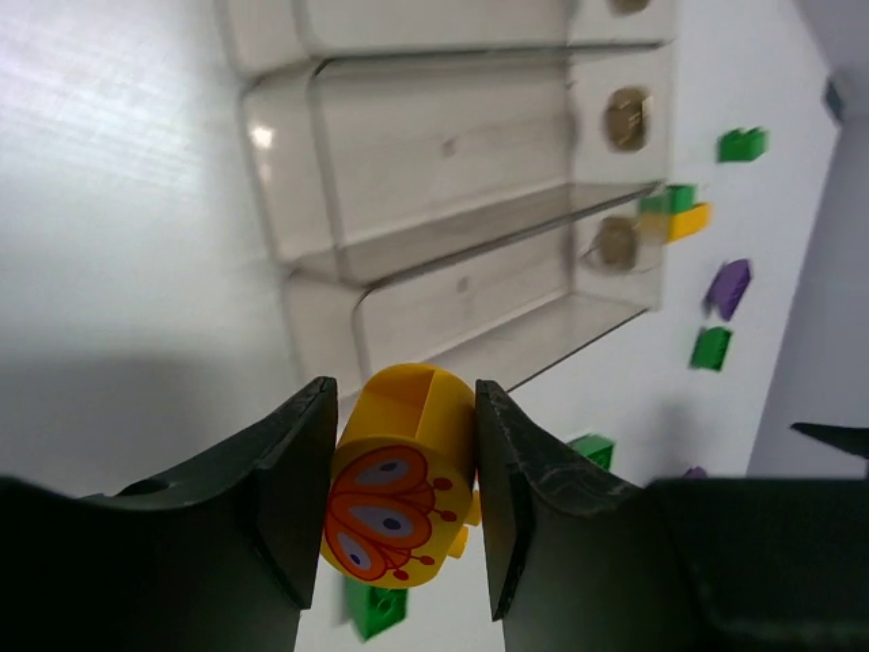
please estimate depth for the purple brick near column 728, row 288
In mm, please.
550 mm
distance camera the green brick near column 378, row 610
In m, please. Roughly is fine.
0.30 m
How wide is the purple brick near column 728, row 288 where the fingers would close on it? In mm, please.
35 mm
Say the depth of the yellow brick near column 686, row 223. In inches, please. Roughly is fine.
17 in
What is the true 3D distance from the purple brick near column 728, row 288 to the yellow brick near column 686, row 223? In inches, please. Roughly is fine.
7 in
